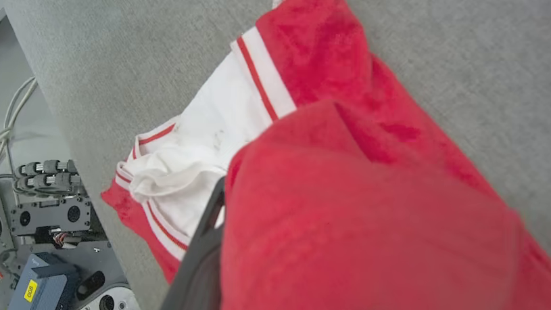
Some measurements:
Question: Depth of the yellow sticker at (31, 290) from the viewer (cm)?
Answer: 47.6 cm

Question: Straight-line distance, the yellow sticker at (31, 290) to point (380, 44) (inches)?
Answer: 23.4 in

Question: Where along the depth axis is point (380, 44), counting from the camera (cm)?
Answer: 18.4 cm

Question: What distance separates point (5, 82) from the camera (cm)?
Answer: 85.6 cm

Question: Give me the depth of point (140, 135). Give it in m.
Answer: 0.220 m

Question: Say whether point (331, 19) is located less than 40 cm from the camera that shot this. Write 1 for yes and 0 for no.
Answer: 1

